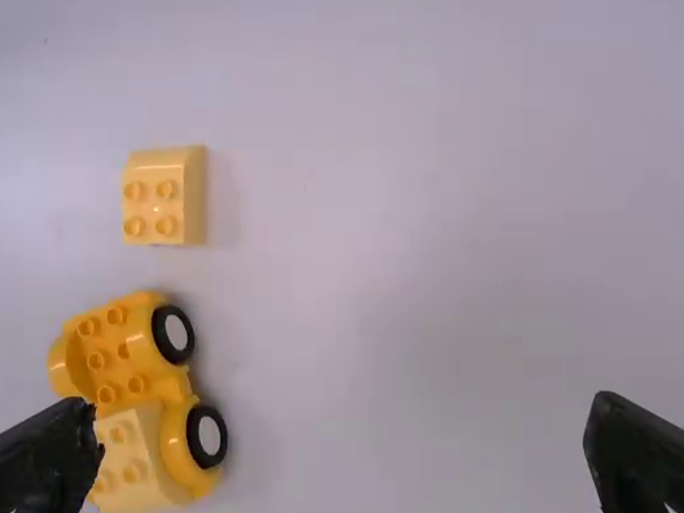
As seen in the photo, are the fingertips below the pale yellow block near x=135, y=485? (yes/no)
No.
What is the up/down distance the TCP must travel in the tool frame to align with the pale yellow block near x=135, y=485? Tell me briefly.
It's 0.110 m down.
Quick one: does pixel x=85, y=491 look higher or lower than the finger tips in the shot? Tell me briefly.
In the shot, pixel x=85, y=491 appears lower than the finger tips.
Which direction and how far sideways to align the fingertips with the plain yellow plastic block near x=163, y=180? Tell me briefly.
Maybe 0.079 m left.
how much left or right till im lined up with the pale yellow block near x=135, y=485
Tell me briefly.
Roughly 0.084 m left.
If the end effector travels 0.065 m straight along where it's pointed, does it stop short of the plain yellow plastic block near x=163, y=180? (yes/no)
Yes
